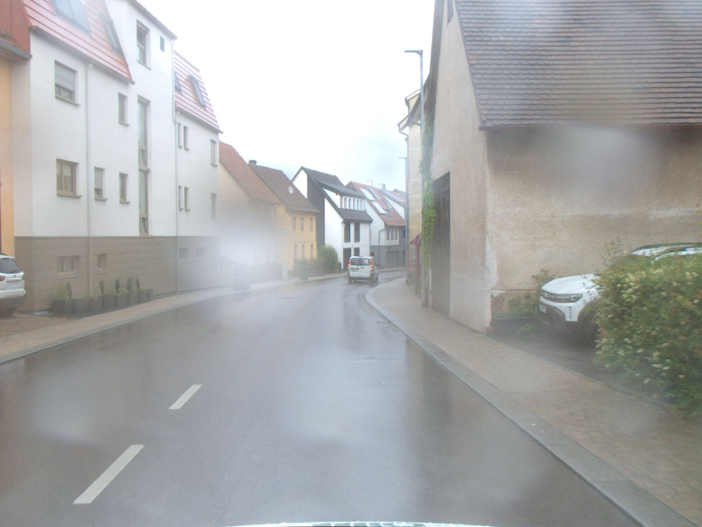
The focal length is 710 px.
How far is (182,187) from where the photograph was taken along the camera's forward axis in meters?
34.0

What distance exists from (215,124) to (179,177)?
7696 mm

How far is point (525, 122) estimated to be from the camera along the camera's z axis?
46.4ft

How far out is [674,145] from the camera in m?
14.7

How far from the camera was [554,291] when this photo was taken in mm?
13027

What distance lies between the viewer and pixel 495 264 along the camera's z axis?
1475cm

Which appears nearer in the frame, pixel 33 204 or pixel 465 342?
pixel 465 342

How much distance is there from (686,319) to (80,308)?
19290mm

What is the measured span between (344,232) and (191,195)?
44322 millimetres

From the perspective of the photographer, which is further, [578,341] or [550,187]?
[550,187]

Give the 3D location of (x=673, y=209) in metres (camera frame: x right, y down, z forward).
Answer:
(6.65, -1.06, 14.78)

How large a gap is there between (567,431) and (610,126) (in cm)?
929

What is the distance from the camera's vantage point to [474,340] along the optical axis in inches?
539

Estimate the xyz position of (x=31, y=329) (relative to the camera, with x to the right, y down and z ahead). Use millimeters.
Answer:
(-7650, 1500, 16781)

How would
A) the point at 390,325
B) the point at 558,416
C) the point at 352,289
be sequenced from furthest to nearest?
the point at 352,289 > the point at 390,325 > the point at 558,416

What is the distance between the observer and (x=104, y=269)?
25138mm

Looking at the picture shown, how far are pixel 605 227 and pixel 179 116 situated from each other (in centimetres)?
2356

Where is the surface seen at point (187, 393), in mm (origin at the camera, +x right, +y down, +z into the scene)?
(-1958, 1482, 8437)

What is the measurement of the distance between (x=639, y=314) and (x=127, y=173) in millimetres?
22951

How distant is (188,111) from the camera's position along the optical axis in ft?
111

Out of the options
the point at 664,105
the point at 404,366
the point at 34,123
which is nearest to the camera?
the point at 404,366

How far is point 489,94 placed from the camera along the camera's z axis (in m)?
14.6

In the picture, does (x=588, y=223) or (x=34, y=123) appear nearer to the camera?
(x=588, y=223)
